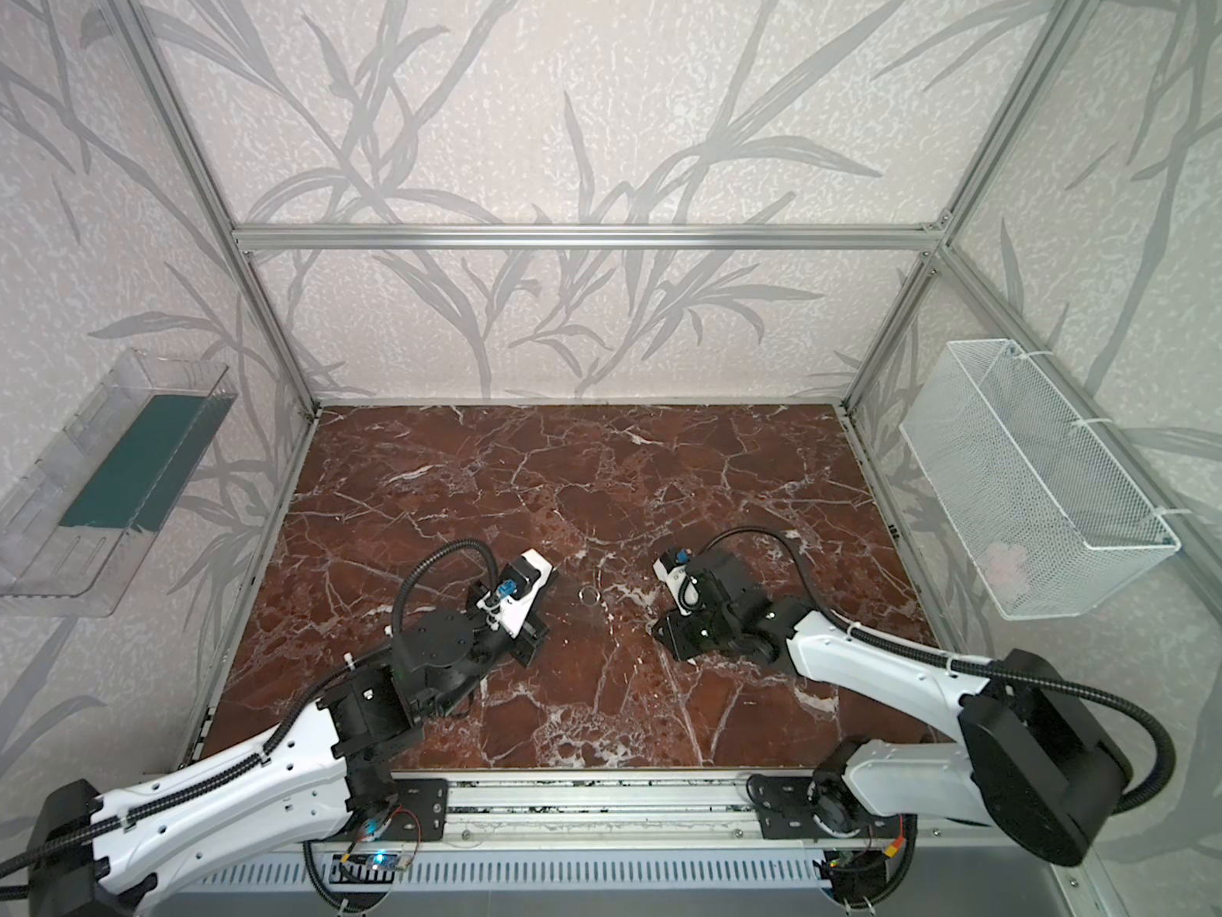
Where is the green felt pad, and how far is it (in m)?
(152, 464), 0.655 m
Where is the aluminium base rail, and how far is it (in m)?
(489, 812), 0.767 m
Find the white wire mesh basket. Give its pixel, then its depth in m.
(1065, 544), 0.620 m
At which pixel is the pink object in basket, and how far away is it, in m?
(1002, 557), 0.752 m
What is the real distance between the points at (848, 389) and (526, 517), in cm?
77.0
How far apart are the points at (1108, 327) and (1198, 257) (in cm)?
11.3
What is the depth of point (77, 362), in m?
0.681
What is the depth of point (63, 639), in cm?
66.7
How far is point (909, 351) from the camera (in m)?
1.098
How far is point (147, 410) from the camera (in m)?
0.779
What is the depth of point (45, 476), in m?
0.636
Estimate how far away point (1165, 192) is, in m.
0.644
